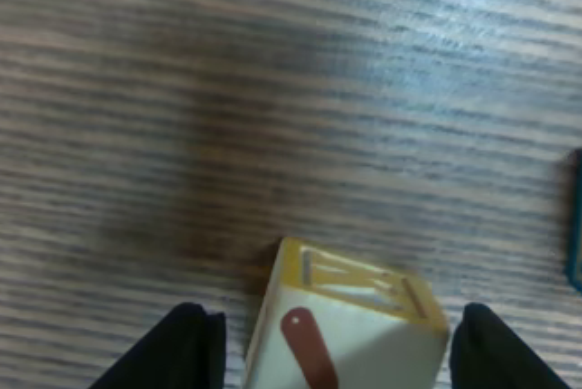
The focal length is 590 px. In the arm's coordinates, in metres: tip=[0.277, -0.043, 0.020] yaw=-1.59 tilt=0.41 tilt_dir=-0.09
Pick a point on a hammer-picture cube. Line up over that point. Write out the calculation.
Hammer-picture cube: pixel (349, 337)
Spot straight below the gripper: (312, 337)
Error right in the picture ≈ 0.005 m
Error up in the picture ≈ 0.005 m
Picture right, in the arm's axes = (cos(yaw), sin(yaw)) = (cos(-1.59), sin(-1.59)) = (-0.019, -1.000)
Picture up, in the arm's axes = (-sin(yaw), cos(yaw)) = (1.000, -0.019)
Move = error right × picture right + error up × picture up = 0.005 × (-0.019, -1.000) + 0.005 × (1.000, -0.019) = (0.005, -0.005) m
Target = tip + move = (0.277, -0.043) + (0.005, -0.005) = (0.282, -0.048) m
Length of the move = √(0.005² + (-0.005)²) = 0.007 m
Lined up to begin with (within 0.02 m)? 0.007 < 0.02, so yes
